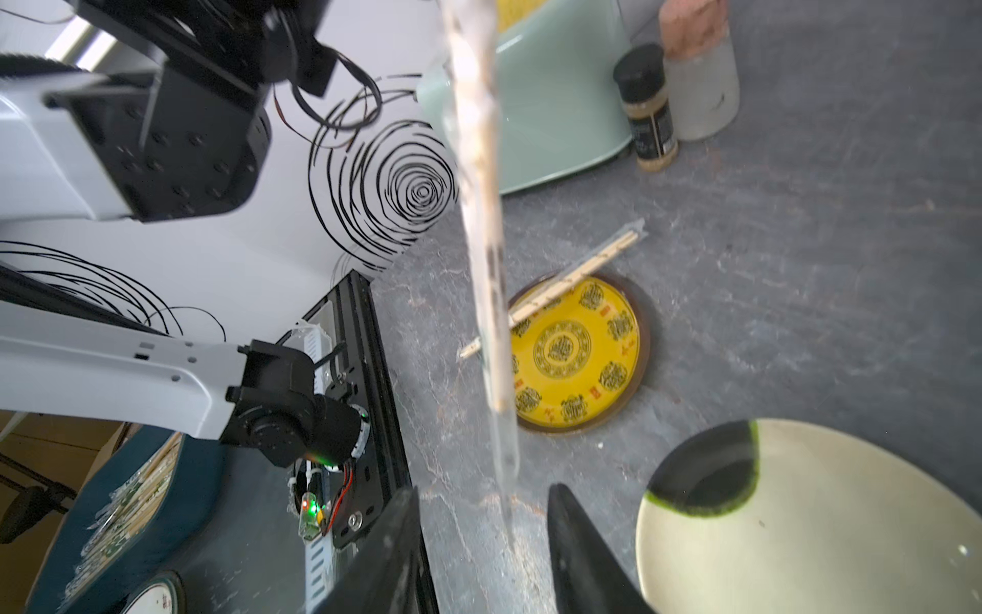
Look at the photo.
object width the spice jar located at (646, 122) ... 39 mm
the spice jar located at (646, 122) depth from viewpoint ... 320 mm
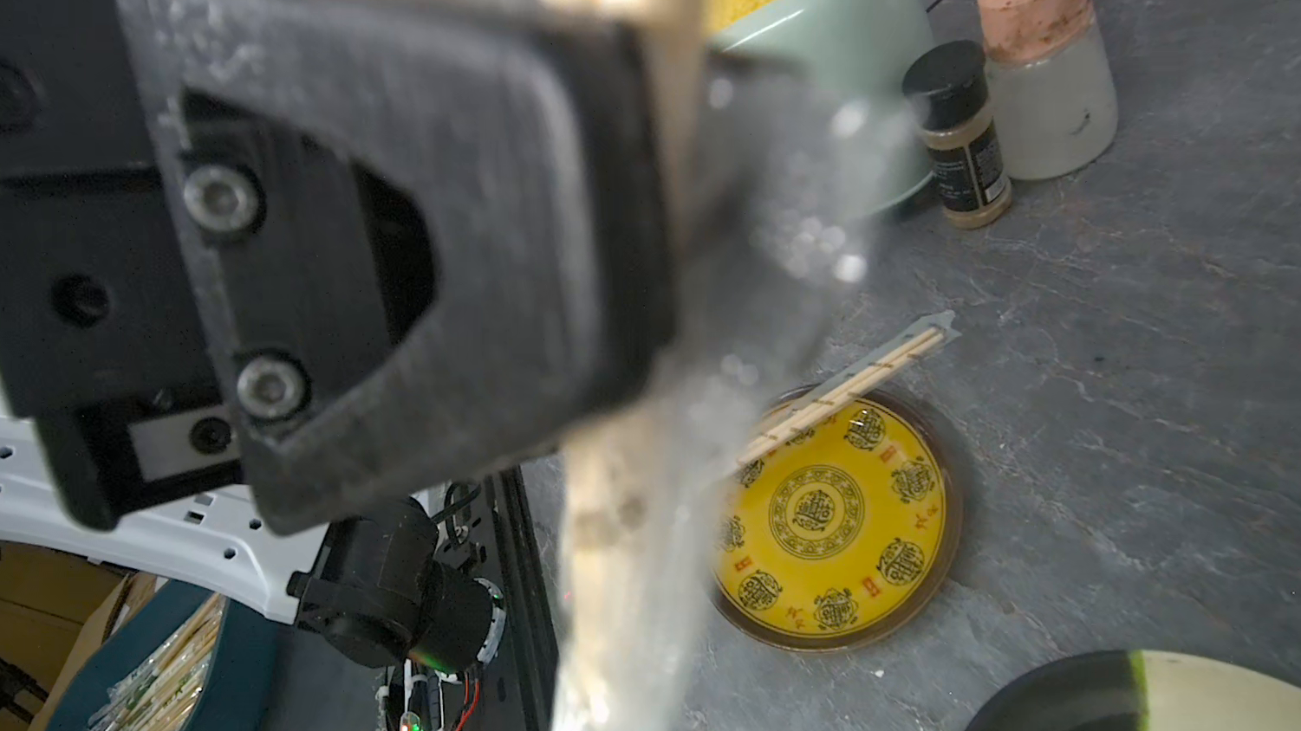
the black-capped shaker located at (962, 130) depth from viewpoint ... 331 mm
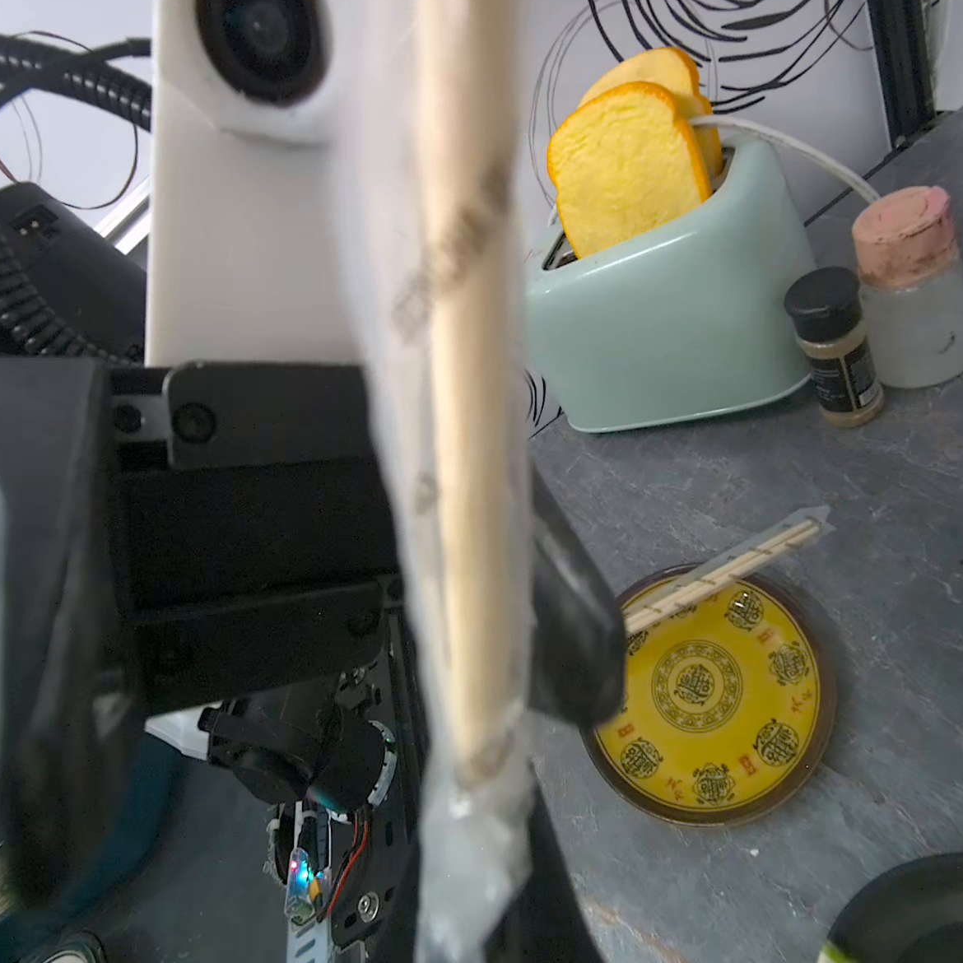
the yellow plate located at (775, 701) depth from viewpoint ... 310 mm
